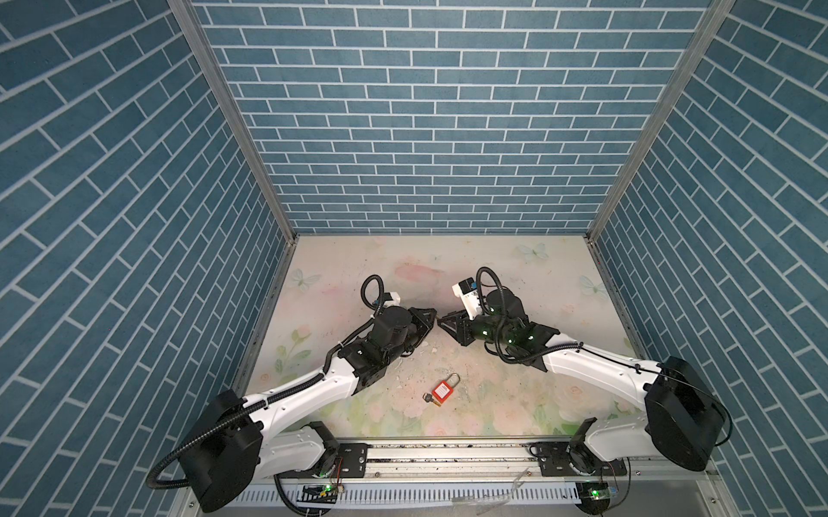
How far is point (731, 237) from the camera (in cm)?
70.1
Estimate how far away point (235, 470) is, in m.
0.408
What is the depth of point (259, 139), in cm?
96.6
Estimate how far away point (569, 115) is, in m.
0.917
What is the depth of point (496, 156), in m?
1.011
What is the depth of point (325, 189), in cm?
111.0
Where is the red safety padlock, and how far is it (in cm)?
(441, 393), 83.8 cm
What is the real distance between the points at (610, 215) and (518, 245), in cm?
34.7
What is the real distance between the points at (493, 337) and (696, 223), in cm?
59.7
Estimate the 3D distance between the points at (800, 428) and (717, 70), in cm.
77.0
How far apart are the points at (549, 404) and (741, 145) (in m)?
0.735
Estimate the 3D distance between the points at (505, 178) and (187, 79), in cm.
90.2
